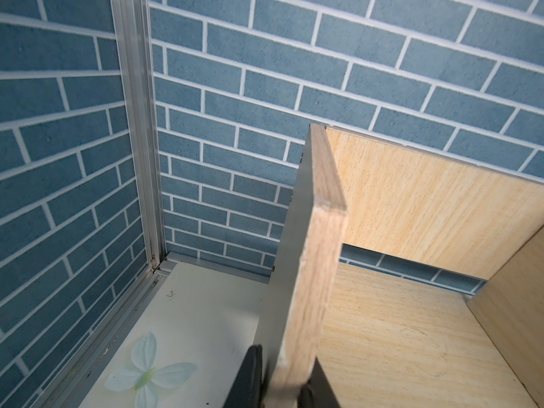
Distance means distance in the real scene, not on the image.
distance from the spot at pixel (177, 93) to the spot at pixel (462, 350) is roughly 0.480 m
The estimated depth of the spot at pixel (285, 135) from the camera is 0.400 m.
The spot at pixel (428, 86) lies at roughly 0.331 m from the camera.
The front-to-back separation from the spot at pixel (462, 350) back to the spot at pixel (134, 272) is 0.341 m.
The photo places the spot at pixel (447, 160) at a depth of 0.166 m.
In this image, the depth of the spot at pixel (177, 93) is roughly 0.400 m.
